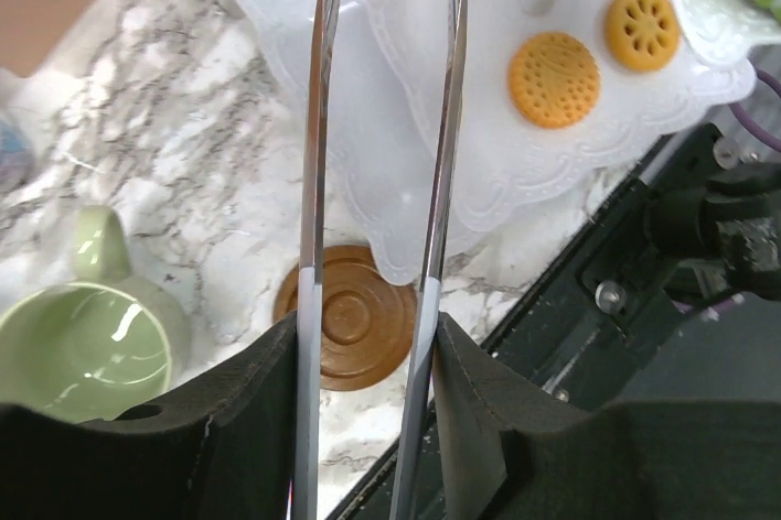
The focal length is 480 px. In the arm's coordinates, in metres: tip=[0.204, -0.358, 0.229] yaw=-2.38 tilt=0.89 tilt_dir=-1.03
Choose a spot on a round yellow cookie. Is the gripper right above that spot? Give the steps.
Round yellow cookie: pixel (554, 79)
Going straight down, the gripper lands at: (303, 284)
Offset right in the picture ≈ 0.111 m
Offset up in the picture ≈ 0.109 m
Picture right, in the arm's axes = (cos(yaw), sin(yaw)) = (cos(-2.38), sin(-2.38)) = (-0.724, -0.690)
Picture up, in the arm's axes = (-sin(yaw), cos(yaw)) = (0.690, -0.724)
Move = offset right × picture right + offset up × picture up = 0.111 × (-0.724, -0.690) + 0.109 × (0.690, -0.724) = (-0.005, -0.156) m
Goal = tip + move = (0.204, -0.358) + (-0.005, -0.156) = (0.199, -0.514) m
Distance to move = √((-0.005)² + (-0.156)²) = 0.156 m
Lined up (within 0.02 m)? 0.156 ≥ 0.02, so no
